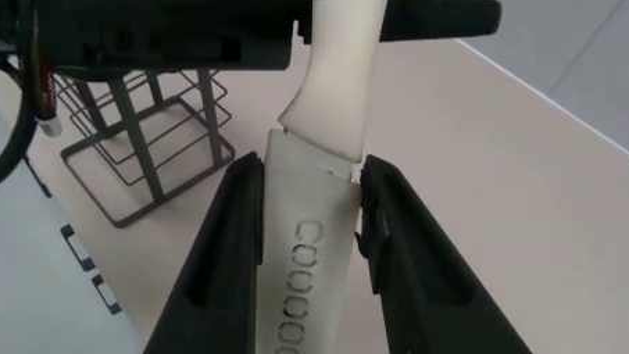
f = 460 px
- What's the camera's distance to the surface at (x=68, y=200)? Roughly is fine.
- 55 cm
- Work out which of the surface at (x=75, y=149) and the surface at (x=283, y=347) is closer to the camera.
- the surface at (x=283, y=347)
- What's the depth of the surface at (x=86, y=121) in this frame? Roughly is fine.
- 69 cm
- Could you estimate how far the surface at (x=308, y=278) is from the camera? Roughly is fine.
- 12 cm
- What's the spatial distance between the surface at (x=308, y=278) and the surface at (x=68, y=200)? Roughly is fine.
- 53 cm
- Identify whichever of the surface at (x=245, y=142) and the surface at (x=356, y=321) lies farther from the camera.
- the surface at (x=245, y=142)
